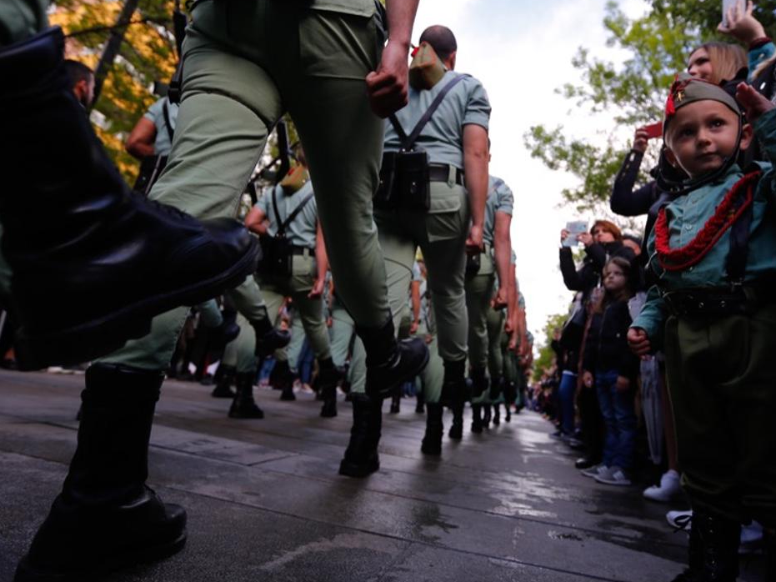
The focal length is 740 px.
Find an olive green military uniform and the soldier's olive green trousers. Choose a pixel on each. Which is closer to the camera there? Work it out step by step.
Olive green military uniform: pixel (439, 213), depth: about 247.9 cm
Soldier's olive green trousers: pixel (243, 114), depth: about 127.2 cm
Comparison: 127.2 < 247.9
Closer: soldier's olive green trousers
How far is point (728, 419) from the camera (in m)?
1.304
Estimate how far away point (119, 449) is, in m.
1.022
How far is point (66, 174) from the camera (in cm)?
83.6
